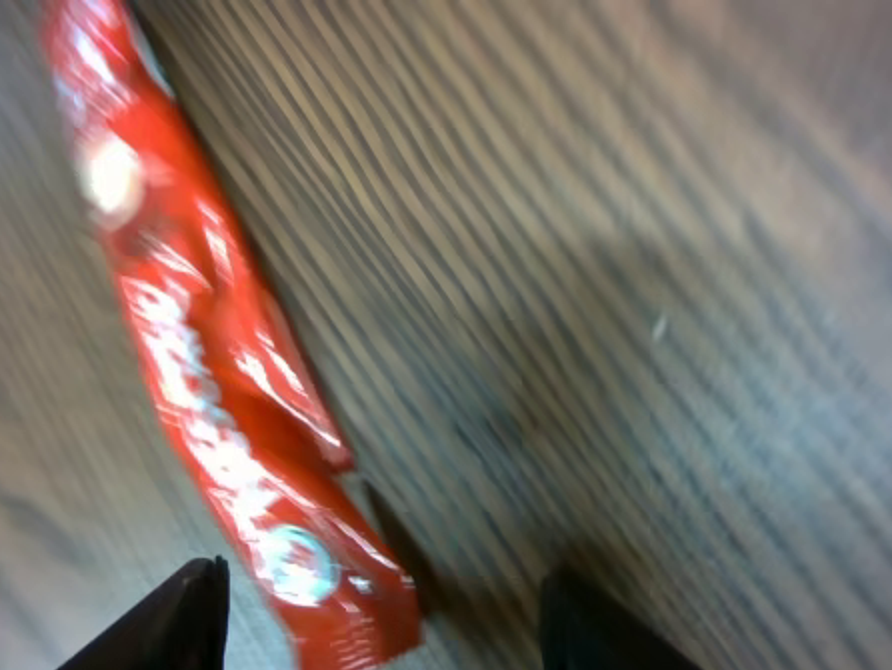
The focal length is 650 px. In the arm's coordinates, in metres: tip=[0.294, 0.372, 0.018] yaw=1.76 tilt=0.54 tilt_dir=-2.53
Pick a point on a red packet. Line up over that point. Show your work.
Red packet: at (249, 427)
Going straight down, the gripper lands at: (419, 556)
Offset right in the image ≈ -0.032 m
Offset up in the image ≈ 0.023 m
Image right, in the arm's axes = (cos(yaw), sin(yaw)) = (cos(1.76), sin(1.76)) = (-0.188, 0.982)
Image up, in the arm's axes = (-sin(yaw), cos(yaw)) = (-0.982, -0.188)
Move = offset right · image right + offset up · image up = -0.032 · (-0.188, 0.982) + 0.023 · (-0.982, -0.188) = (-0.017, -0.036) m
New position = tip + move = (0.294, 0.372) + (-0.017, -0.036) = (0.277, 0.336) m
Distance to move = √((-0.017)² + (-0.036)²) = 0.040 m
Lined up before moving (within 0.02 m)? 0.040 ≥ 0.02, so no
